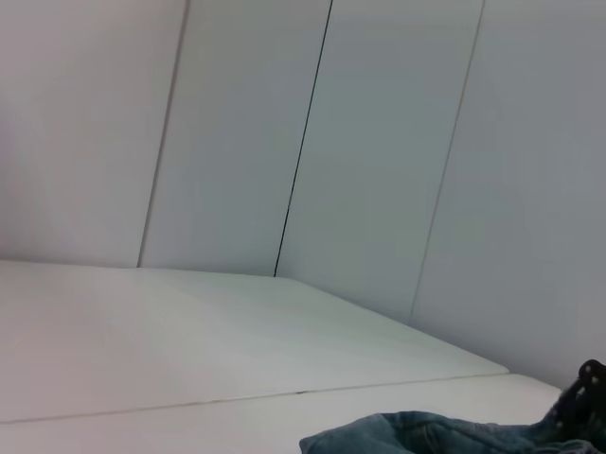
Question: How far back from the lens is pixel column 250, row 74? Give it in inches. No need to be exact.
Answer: 47 in

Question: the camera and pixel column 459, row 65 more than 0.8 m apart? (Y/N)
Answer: Y

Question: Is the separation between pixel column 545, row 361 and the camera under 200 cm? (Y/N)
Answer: Y

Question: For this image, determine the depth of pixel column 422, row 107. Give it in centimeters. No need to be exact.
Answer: 117 cm

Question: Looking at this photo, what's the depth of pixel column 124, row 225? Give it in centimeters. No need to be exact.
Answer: 109 cm

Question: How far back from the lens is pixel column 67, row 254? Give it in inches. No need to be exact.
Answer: 41 in

